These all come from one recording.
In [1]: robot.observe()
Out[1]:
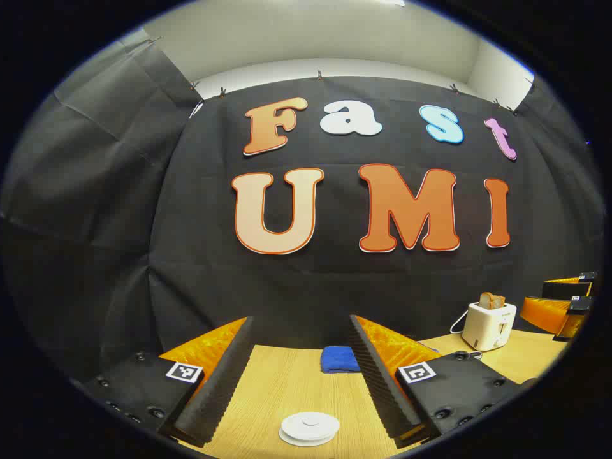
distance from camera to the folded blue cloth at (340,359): 46 cm
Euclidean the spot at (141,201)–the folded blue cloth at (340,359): 87 cm
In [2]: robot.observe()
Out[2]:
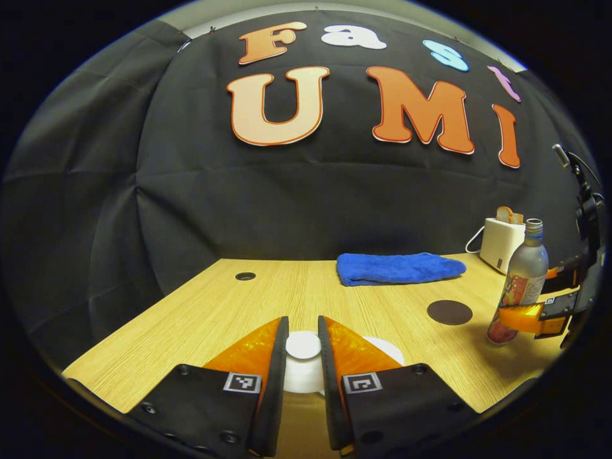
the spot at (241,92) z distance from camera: 47 cm
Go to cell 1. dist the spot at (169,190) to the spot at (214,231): 28 cm
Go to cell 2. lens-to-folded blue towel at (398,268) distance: 47 cm
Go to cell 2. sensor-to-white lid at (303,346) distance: 10 cm
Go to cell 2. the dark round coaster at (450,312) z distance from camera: 28 cm
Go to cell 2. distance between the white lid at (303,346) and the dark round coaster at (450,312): 33 cm
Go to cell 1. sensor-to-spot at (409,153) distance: 62 cm
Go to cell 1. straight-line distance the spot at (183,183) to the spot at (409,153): 85 cm
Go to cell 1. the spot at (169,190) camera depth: 65 cm
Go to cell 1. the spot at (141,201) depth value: 54 cm
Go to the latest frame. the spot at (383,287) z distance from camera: 43 cm
